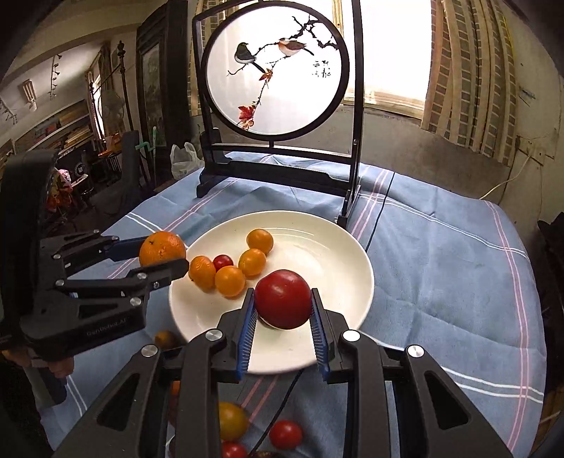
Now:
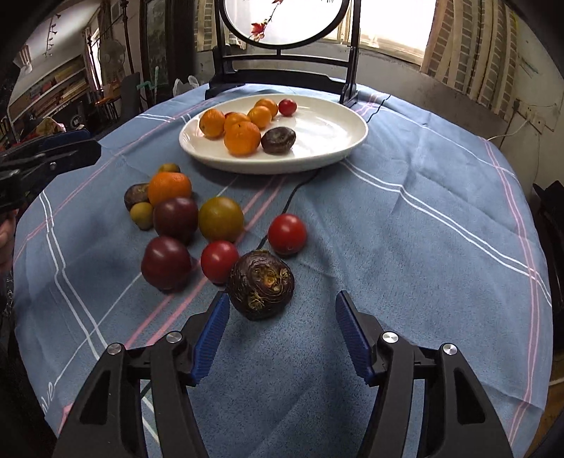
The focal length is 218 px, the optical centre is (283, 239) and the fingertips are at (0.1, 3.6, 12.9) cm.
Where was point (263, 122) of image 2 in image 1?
[257, 270]
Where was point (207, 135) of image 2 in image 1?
[199, 288]
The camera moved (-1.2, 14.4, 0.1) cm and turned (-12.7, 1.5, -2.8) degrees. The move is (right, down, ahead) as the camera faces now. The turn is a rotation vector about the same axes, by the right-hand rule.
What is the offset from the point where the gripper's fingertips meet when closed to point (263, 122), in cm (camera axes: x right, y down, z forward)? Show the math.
Same point in image 1: (257, 270)
Lens distortion: too large to triangulate
Depth by eye ≈ 27.8 cm
Right of the camera ≈ -2.8 cm
Down from the camera ≈ -16.8 cm
From the fingertips = (right, down, depth) − fingertips = (-2.8, -16.8, 27.8) − (0.1, 3.6, 12.9) = (-2.9, -20.4, 14.9) cm
Between the fingers? no
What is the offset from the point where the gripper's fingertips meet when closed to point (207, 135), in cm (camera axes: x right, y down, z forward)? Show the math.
Same point in image 1: (199, 288)
Lens distortion: too large to triangulate
Depth by eye ≈ 27.0 cm
Right of the camera ≈ -10.7 cm
Down from the camera ≈ -14.8 cm
From the fingertips = (right, down, depth) − fingertips = (-10.7, -14.8, 27.0) − (0.1, 3.6, 12.9) = (-10.8, -18.4, 14.1) cm
Between the fingers? no
